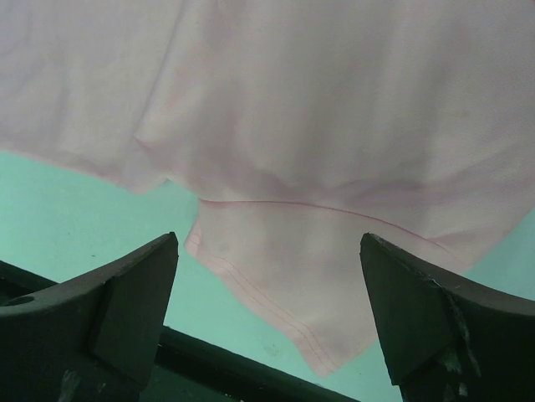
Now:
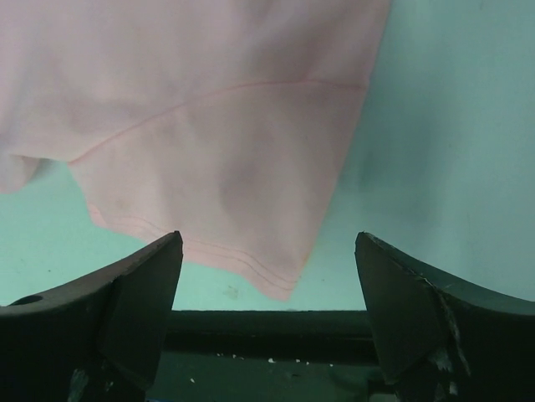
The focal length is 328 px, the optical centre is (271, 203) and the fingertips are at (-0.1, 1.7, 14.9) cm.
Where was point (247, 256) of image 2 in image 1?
[308, 331]
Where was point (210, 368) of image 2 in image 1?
out of view
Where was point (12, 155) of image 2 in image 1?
[164, 177]
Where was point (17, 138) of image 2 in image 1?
[179, 169]
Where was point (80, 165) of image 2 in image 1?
[211, 206]
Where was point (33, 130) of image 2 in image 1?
[193, 166]
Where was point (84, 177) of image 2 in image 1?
[208, 216]
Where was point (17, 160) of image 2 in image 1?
[162, 179]
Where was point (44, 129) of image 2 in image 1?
[202, 170]
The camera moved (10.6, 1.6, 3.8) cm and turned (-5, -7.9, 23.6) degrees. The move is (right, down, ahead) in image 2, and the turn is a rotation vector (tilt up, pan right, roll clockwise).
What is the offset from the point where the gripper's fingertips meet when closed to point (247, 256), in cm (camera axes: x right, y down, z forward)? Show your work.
Same point in image 1: (308, 331)
Lens distortion: small
With the camera's turn undone = (308, 331) rotated by (5, 7.9, -23.6) degrees = (395, 269)
Parallax in x = 395 - 247 = 148 px
Pixels from centre = 395 - 271 = 124 px
Depth = (focal length * move right - pixels from centre * move ahead) / parallax = (328 * 10.6 - 124 * 3.8) / 148 = (3476.8 - 471.2) / 148 = 3005.6 / 148 = 20.3 cm
Right of the camera = (x - centre x) * depth / focal length = (247 - 271) * 20.3 / 328 = -1.5 cm
Down from the camera = (y - centre y) * depth / focal length = (256 - 203) * 20.3 / 328 = 3.3 cm
Offset = (right, down, depth) - fingertips = (-1.5, 3.3, 20.3) - (-0.1, 1.7, 14.9) = (-1.4, 1.6, 5.4) cm
Would the fingertips close on that exact spot? no
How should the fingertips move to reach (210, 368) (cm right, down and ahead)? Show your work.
Same point in image 1: out of view, so can't triangulate
Depth ~ 26.1 cm
Right of the camera = (x - centre x) * depth / focal length = (210 - 271) * 26.1 / 328 = -4.9 cm
Down from the camera = (y - centre y) * depth / focal length = (368 - 203) * 26.1 / 328 = 13.1 cm
Offset = (right, down, depth) - fingertips = (-4.9, 13.1, 26.1) - (-0.1, 1.7, 14.9) = (-4.8, 11.4, 11.2) cm
Would the fingertips close on that exact spot? no
